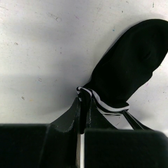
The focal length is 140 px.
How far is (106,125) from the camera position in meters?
0.08

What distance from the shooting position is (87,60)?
0.445 feet

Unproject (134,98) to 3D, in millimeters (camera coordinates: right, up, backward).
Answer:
(75, -21, -199)

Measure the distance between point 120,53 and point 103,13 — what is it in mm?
42

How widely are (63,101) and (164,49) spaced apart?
134 millimetres

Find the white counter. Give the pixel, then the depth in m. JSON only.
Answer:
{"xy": [33, 42], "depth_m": 0.110}

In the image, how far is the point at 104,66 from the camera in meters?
0.14

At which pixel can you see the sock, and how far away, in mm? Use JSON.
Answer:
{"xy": [131, 68], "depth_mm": 155}

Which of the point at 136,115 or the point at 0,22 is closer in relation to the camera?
the point at 0,22

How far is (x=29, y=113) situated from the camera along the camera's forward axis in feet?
0.47

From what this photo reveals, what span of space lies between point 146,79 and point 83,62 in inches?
3.72

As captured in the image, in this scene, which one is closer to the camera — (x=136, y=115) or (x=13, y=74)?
(x=13, y=74)

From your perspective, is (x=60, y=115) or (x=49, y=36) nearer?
(x=49, y=36)

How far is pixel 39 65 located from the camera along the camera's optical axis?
121 millimetres

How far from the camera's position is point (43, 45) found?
0.373 feet

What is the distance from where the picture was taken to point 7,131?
34mm

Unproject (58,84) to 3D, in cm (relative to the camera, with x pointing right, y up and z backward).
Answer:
(-2.5, -0.1, -13.9)

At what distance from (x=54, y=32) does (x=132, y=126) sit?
123mm

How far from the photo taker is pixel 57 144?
44mm
